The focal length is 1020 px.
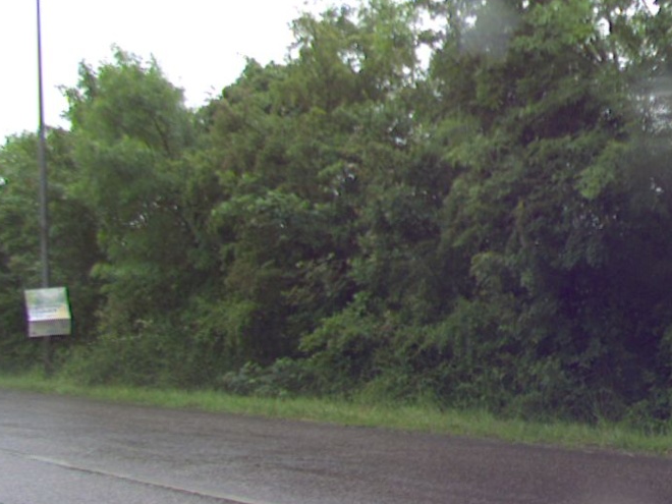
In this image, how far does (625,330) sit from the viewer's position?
1521cm

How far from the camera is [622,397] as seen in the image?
1410 cm

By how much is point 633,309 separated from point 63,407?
9936 mm

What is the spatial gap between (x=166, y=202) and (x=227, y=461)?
1346 cm

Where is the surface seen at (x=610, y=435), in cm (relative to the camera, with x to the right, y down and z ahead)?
(311, 205, 1124)

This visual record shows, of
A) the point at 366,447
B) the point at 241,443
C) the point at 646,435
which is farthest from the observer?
the point at 241,443

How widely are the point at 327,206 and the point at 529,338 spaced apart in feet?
18.1

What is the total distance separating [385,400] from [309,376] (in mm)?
3300

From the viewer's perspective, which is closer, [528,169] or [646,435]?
[646,435]

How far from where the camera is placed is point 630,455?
1038 cm

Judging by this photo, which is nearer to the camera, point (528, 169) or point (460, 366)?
point (528, 169)

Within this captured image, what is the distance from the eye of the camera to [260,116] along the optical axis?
22.6 metres

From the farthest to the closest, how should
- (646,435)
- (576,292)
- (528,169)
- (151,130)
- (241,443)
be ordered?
1. (151,130)
2. (576,292)
3. (528,169)
4. (241,443)
5. (646,435)

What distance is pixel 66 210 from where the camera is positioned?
90.8 feet

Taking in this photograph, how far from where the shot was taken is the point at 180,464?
11263mm

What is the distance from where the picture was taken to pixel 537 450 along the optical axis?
36.8 feet

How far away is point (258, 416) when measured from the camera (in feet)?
53.9

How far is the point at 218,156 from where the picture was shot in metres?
20.7

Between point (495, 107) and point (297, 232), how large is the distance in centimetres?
712

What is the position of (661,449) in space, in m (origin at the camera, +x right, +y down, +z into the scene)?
(3.41, 2.04, 10.26)

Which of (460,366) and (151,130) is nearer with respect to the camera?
(460,366)

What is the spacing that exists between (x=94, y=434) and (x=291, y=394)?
240 inches

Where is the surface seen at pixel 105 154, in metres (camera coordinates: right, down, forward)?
(-4.37, -1.83, 21.82)
